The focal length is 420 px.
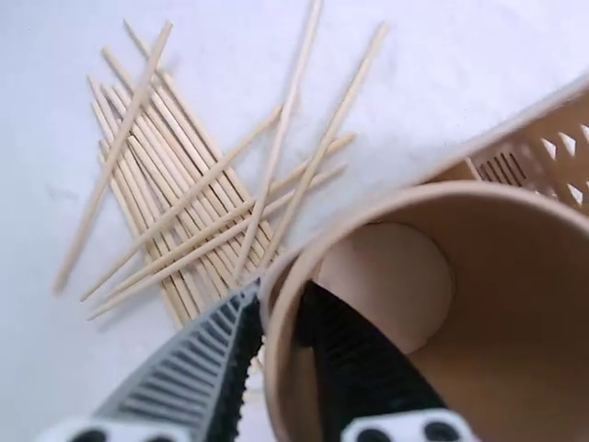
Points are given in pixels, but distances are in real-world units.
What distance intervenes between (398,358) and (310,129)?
0.17m

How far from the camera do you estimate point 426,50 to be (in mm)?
230

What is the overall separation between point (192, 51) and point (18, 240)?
16.9cm

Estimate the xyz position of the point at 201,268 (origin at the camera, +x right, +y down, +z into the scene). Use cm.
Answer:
(-5.4, 3.3, 26.7)

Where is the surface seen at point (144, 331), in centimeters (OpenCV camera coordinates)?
(-9.5, 7.7, 28.1)

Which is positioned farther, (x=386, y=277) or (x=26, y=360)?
(x=26, y=360)

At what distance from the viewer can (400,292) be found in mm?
212

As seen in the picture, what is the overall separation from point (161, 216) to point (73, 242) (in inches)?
2.47

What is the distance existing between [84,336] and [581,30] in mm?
352

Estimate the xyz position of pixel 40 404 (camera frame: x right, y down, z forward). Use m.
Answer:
(-0.174, 0.133, 0.297)

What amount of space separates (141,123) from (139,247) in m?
0.08

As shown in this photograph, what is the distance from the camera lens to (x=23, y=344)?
0.951 ft

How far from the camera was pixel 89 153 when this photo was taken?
262mm

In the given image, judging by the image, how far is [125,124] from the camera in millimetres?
251

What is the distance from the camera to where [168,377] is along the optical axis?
0.303 feet

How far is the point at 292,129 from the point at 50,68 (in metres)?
0.15

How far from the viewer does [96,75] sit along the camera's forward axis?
0.25m

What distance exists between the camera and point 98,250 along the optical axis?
0.902 ft

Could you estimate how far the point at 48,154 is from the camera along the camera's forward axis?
263 mm
